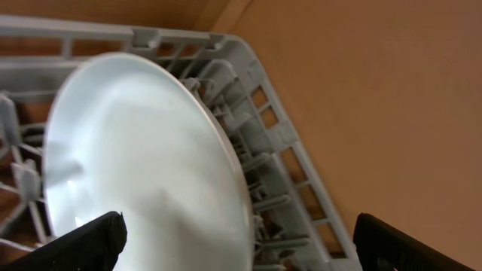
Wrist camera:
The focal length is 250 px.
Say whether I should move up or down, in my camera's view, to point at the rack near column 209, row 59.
Up
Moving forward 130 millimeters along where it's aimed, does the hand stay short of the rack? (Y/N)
Y
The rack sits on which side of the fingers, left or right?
Left
